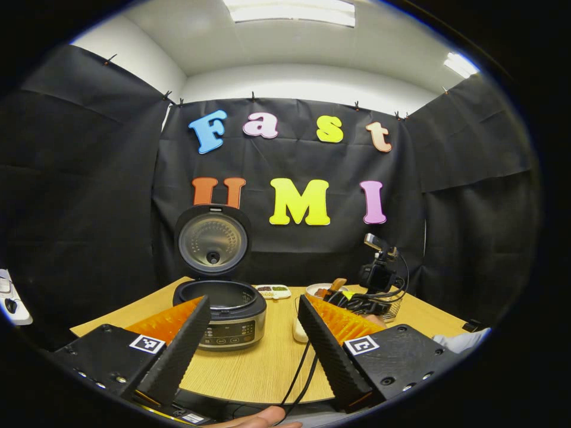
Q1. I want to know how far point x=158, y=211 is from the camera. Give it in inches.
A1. 37.2 in

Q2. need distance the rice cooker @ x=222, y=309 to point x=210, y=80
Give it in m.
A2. 2.184 m

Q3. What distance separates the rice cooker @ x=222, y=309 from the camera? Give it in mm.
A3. 317 mm

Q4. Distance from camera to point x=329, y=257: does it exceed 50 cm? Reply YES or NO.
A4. YES

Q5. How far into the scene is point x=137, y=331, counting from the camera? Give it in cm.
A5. 6.2 cm

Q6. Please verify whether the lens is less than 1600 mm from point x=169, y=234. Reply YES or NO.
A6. YES

